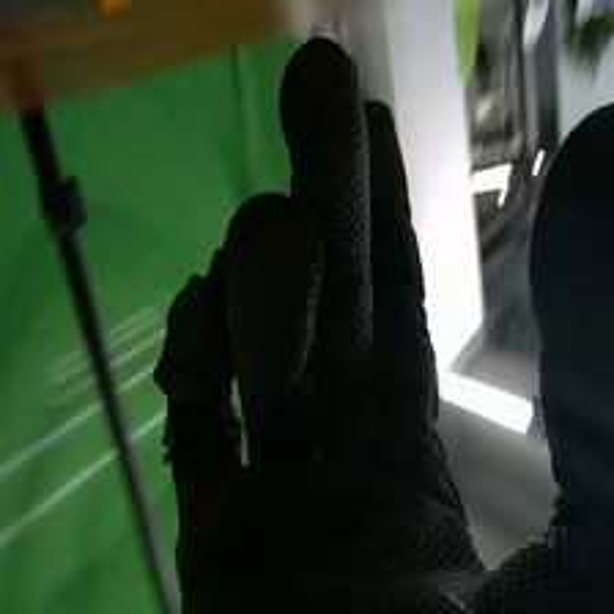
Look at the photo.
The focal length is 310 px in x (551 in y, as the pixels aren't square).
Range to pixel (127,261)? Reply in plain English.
Pixel (127,261) sits 103.0 centimetres from the camera.
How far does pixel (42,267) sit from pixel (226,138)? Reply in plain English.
The straight-line distance between pixel (226,138) and pixel (42,267) is 64.7 centimetres.
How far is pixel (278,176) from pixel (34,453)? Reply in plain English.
The distance from pixel (278,176) to pixel (34,453) is 101.5 centimetres.
